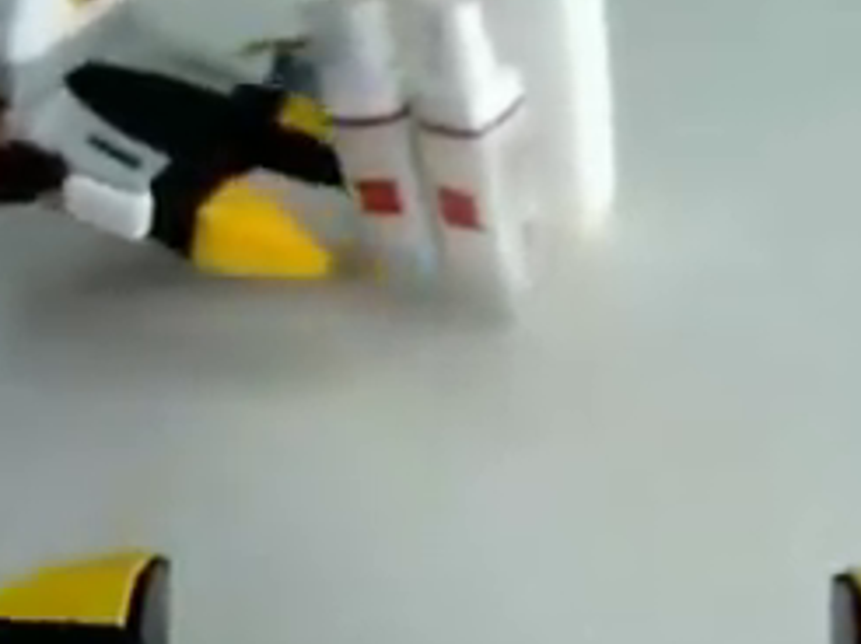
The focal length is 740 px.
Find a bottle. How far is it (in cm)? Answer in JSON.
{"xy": [467, 92], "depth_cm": 20.8}
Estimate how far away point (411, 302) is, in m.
0.280
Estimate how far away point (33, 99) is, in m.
0.230
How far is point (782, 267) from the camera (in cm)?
26.3
